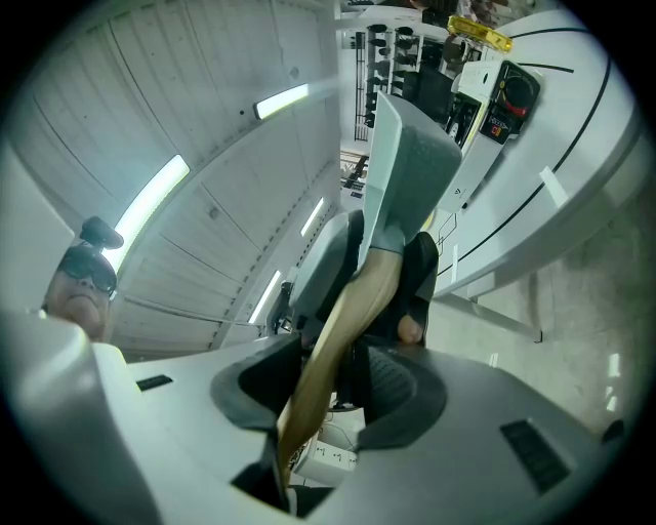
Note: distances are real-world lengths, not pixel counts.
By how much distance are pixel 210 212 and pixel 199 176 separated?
494 mm

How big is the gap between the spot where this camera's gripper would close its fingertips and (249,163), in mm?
2436

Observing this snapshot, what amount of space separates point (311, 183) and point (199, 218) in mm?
2783

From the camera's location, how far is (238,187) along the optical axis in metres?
1.811

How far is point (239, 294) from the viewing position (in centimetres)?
259.2

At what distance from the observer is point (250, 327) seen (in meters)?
3.270

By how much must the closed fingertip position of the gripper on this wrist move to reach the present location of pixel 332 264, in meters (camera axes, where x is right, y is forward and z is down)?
(0.010, -0.021, -0.051)

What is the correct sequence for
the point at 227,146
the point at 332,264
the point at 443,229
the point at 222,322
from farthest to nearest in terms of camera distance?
1. the point at 222,322
2. the point at 227,146
3. the point at 443,229
4. the point at 332,264

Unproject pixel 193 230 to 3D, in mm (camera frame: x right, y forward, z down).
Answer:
(-1545, 1440, -352)

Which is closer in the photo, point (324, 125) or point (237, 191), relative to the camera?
point (237, 191)

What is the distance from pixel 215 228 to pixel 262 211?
913mm

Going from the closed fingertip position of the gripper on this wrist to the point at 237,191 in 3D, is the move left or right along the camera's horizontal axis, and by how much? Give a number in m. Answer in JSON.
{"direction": "left", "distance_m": 1.214}

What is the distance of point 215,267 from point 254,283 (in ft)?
2.860

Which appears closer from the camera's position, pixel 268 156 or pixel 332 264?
pixel 332 264

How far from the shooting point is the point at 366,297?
76 mm

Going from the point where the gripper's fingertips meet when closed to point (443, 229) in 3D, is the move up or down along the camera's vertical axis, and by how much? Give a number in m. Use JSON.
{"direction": "up", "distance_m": 0.150}

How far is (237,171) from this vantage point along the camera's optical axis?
5.525 ft

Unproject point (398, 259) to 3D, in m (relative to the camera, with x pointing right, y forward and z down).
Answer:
(0.037, 0.078, 0.000)

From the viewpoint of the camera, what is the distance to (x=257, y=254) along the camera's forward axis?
9.097 feet

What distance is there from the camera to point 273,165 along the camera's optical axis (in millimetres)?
2227

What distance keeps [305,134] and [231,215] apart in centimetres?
218.6

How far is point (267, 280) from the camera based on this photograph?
3.133 meters

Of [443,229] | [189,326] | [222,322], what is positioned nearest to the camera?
[443,229]

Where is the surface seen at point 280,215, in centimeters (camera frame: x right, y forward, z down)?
(-95.8, 300.1, -91.0)

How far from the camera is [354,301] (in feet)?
0.253

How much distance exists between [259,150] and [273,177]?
548 millimetres

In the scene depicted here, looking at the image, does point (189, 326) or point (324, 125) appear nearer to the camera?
point (189, 326)
